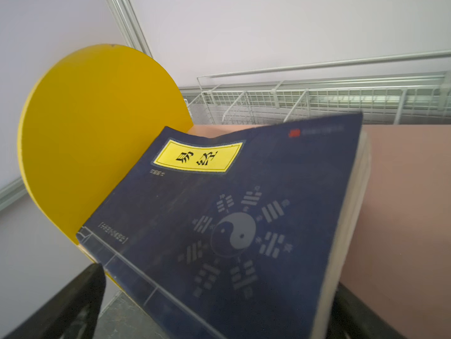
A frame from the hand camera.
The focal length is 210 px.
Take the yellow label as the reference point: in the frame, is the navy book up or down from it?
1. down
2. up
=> 1
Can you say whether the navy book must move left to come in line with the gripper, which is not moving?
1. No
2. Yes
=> 2
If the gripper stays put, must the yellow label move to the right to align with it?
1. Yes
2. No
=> 1
